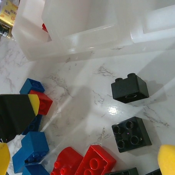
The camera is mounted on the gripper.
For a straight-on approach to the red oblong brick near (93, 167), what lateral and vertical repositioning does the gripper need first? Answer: 0.4 inches to the right, 3.3 inches down
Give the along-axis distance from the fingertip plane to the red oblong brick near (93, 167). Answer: ~2.3 inches
